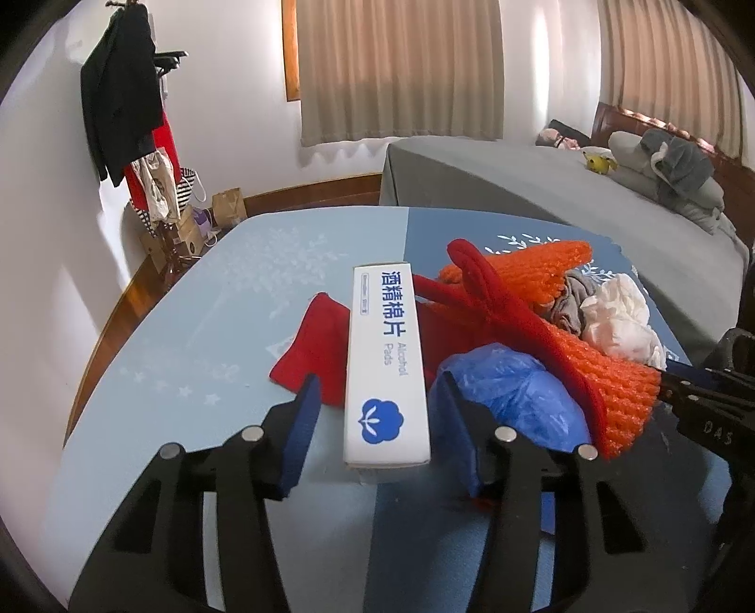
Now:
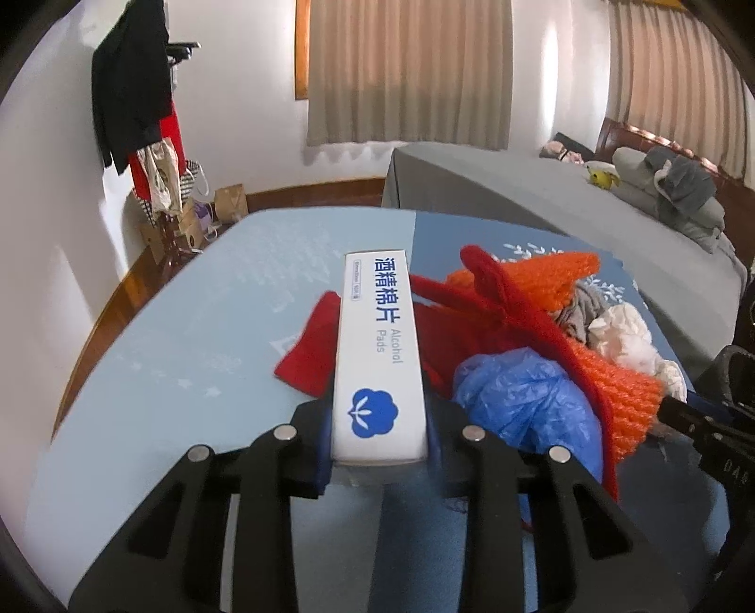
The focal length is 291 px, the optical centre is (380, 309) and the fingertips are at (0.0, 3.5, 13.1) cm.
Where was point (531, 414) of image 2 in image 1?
[503, 409]
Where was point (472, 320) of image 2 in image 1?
[460, 319]
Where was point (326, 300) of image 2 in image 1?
[319, 302]
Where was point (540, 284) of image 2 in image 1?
[530, 276]
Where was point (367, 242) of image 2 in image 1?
[363, 243]
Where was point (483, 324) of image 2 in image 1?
[472, 322]
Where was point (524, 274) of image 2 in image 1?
[514, 266]
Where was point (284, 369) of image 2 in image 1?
[279, 373]
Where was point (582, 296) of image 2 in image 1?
[575, 285]
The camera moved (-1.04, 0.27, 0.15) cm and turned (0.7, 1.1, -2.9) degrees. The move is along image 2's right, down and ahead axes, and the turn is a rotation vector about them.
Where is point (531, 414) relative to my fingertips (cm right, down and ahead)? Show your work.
Match in image 1: (503, 409)
Lens distortion: too large to triangulate
Depth ≈ 9.7 cm
Right of the camera ≈ 5.9 cm
Down from the camera ≈ 4.1 cm
From the fingertips = (right, down, depth) - fingertips = (5.9, 4.1, 9.7) - (0.0, 3.5, 13.1) = (5.9, 0.6, -3.4) cm
Would the fingertips close on that exact spot? no
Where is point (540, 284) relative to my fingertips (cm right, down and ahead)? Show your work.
Match in image 1: (530, 276)
Lens distortion: too large to triangulate
Depth ≈ 15.3 cm
Right of the camera ≈ 9.5 cm
Down from the camera ≈ -1.5 cm
From the fingertips = (right, down, depth) - fingertips = (9.5, -1.5, 15.3) - (0.0, 3.5, 13.1) = (9.5, -5.0, 2.2) cm
Would the fingertips close on that exact spot? no
